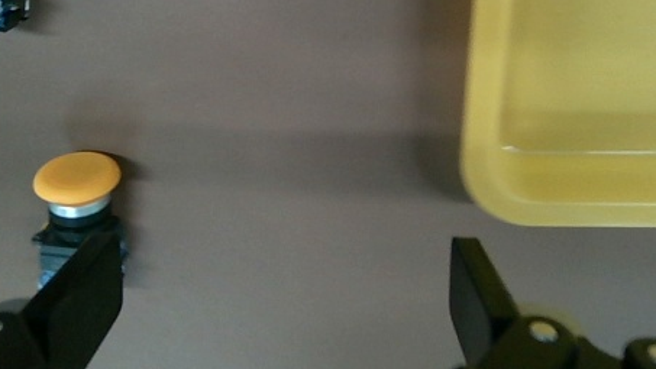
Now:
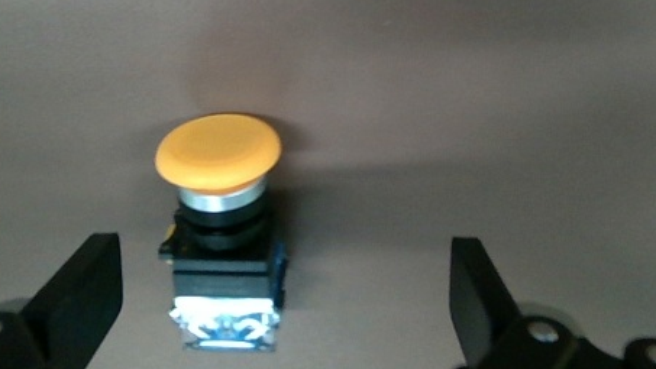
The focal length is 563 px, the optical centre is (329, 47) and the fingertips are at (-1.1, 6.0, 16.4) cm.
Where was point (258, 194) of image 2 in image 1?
[101, 207]
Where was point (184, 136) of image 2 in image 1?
[53, 168]
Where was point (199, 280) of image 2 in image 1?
[57, 260]
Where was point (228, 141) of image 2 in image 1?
[84, 171]
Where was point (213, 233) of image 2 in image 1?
[69, 231]
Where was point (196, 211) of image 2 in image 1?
[57, 216]
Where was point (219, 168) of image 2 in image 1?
[73, 190]
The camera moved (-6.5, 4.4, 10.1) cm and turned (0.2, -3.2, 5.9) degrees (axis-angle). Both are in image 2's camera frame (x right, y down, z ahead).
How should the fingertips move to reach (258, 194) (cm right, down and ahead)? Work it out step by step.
Same point in image 1: (101, 207)
Lens distortion: small
With the camera's turn undone = (101, 207) rotated by (-0.2, 3.2, -5.9) degrees = (154, 227)
Disparity in x = 154 - 258 = -104 px
Pixels from centre = 154 - 329 = -175 px
Depth = (focal length · move right - pixels from centre · move ahead) / disparity = (563 · (-6.5) - (-175) · 10.1) / (-104) = (-3659.5 - (-1767.5)) / (-104) = -1892 / (-104) = 18.2 cm
Right of the camera = (x - centre x) · depth / focal length = (258 - 329) · 18.2 / 563 = -2.3 cm
Down from the camera = (y - centre y) · depth / focal length = (194 - 47) · 18.2 / 563 = 4.8 cm
From the fingertips = (right, down, depth) - fingertips = (-2.3, 4.8, 18.2) - (-1.1, 6.0, 16.4) = (-1.2, -1.2, 1.8) cm
Between the fingers? no
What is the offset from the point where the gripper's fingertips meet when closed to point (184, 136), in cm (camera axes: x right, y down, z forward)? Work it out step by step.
Same point in image 1: (53, 168)
Lens distortion: small
With the camera's turn undone = (53, 168) rotated by (-0.2, 3.2, -5.9) degrees = (104, 193)
Disparity in x = 104 - 184 = -80 px
Pixels from centre = 104 - 329 = -225 px
Depth = (focal length · move right - pixels from centre · move ahead) / disparity = (563 · (-6.5) - (-225) · 10.1) / (-80) = (-3659.5 - (-2272.5)) / (-80) = -1387 / (-80) = 17.3 cm
Right of the camera = (x - centre x) · depth / focal length = (184 - 329) · 17.3 / 563 = -4.5 cm
Down from the camera = (y - centre y) · depth / focal length = (136 - 47) · 17.3 / 563 = 2.7 cm
From the fingertips = (right, down, depth) - fingertips = (-4.5, 2.7, 17.3) - (-1.1, 6.0, 16.4) = (-3.4, -3.3, 0.9) cm
Between the fingers? no
